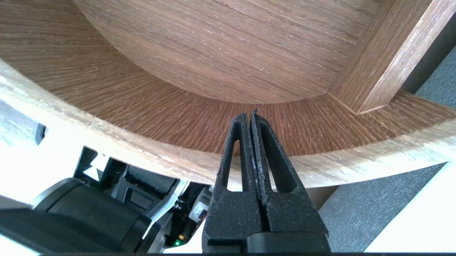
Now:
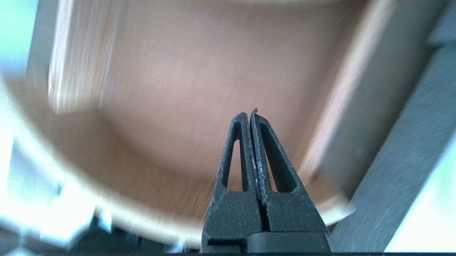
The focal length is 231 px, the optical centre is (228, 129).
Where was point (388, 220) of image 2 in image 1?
[397, 191]
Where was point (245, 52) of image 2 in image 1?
out of view
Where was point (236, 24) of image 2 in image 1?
out of view
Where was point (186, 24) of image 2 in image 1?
out of view
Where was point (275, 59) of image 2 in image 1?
out of view
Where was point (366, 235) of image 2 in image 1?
[369, 205]
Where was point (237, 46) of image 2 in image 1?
out of view
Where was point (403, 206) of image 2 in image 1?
[417, 178]
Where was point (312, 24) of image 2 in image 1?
out of view
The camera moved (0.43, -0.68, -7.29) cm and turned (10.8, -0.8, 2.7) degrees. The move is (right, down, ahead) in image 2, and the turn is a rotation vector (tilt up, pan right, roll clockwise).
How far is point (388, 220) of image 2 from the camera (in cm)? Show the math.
In image 1: (397, 191)
Lens distortion: small
Corrected for the turn = (397, 191) rotated by (-10.8, 0.8, -2.7) degrees = (418, 233)
Shift in x = 418 − 388 = 30 px
Pixels from centre = 418 − 228 = 190 px
Depth = (focal length × move right − pixels from centre × move ahead) / shift = (231 × 0.43 − 190 × (-7.29)) / 30 = (99.33 − (-1385.1)) / 30 = 1484.43 / 30 = 49.5 cm
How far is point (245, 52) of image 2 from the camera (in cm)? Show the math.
In image 1: out of view, so can't triangulate
Depth ≈ 25.6 cm
